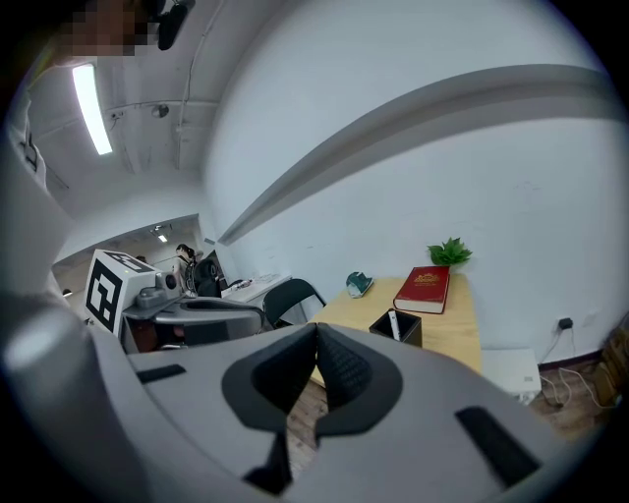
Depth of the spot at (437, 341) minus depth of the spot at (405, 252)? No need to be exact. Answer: -38 centimetres
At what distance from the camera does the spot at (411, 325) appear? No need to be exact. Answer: 29 centimetres
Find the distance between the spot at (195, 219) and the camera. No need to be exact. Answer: 272 centimetres
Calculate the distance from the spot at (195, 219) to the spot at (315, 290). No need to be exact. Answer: 323 centimetres
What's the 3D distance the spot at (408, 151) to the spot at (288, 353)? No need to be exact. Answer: 79 centimetres
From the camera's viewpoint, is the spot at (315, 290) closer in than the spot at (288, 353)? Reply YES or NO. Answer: NO
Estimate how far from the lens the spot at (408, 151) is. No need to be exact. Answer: 53 centimetres
